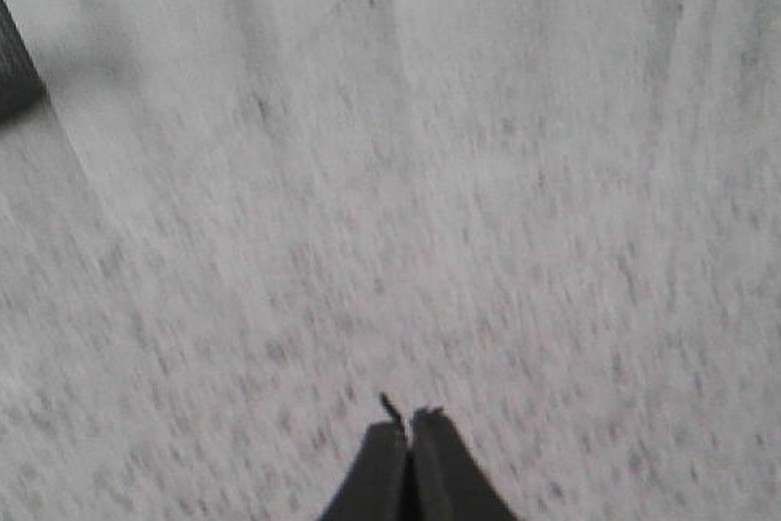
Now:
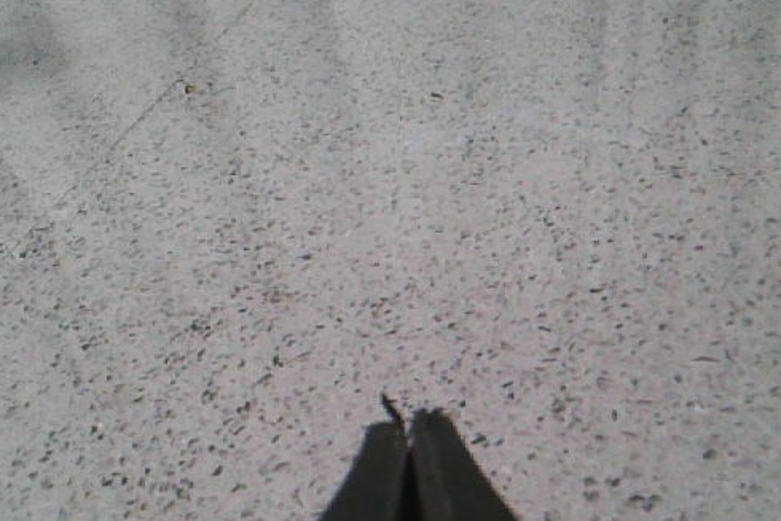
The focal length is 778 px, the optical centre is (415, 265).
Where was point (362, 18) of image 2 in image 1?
[433, 41]
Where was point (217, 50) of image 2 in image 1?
[290, 68]
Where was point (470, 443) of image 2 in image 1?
[545, 493]
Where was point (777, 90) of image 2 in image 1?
out of view
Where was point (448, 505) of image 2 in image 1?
on the gripper
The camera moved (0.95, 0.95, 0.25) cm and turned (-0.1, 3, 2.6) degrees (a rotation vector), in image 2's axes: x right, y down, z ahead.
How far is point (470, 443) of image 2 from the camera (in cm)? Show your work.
Same point in image 1: (545, 493)
Lens distortion: small
Without the rotation = (545, 493) rotated by (0.1, -3, -2.6) degrees = (513, 485)
Shift in x = 513 - 470 = 43 px
Pixels from centre = 513 - 415 = 98 px
Depth = (focal length · move right - pixels from centre · move ahead) / shift = (778 · 0.95 - 98 · 0.25) / 43 = (739.1 - 24.5) / 43 = 714.6 / 43 = 16.6 cm
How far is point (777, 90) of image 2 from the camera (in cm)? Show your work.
Same point in image 1: out of view, so can't triangulate
Estimated depth ≈ 25.8 cm
